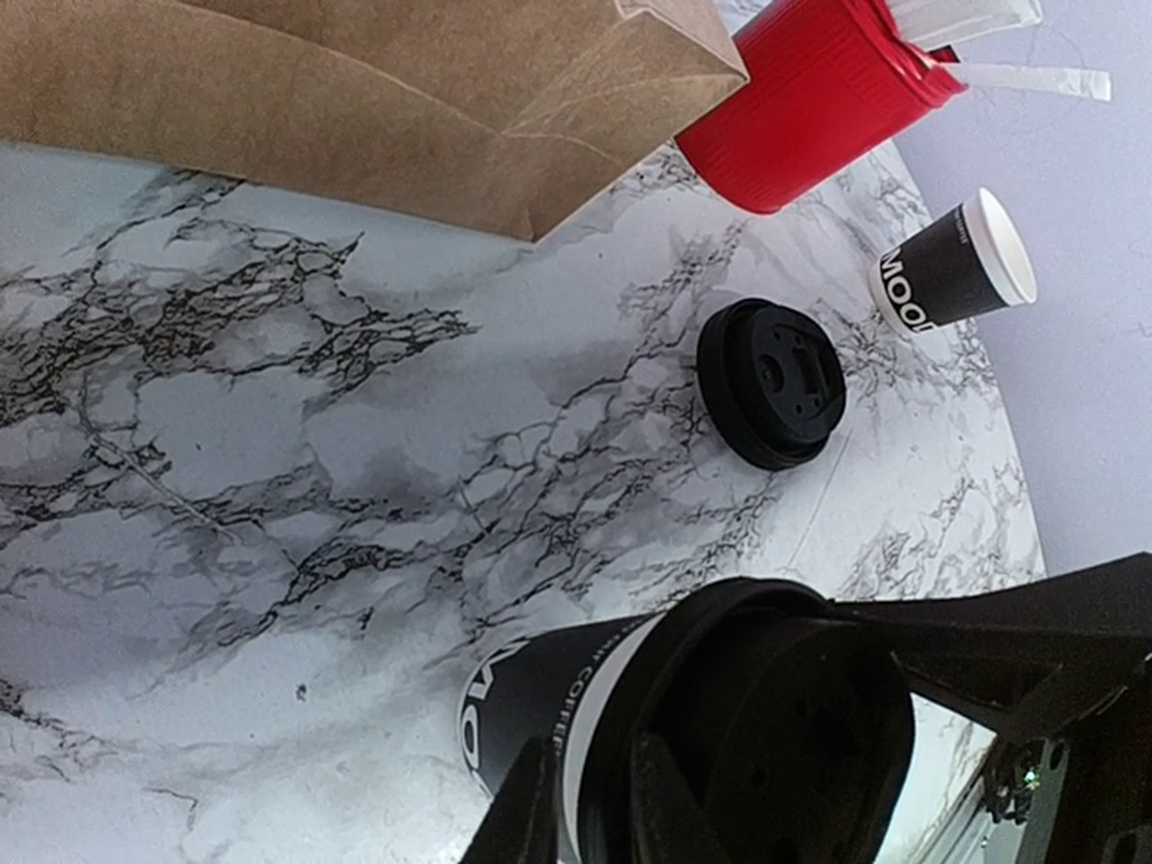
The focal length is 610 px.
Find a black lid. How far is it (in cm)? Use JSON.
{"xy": [774, 387], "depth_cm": 28.3}
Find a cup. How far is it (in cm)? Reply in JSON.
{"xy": [965, 269], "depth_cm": 34.0}
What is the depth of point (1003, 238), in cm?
33.1
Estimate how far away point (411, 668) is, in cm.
18.4
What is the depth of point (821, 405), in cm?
29.4
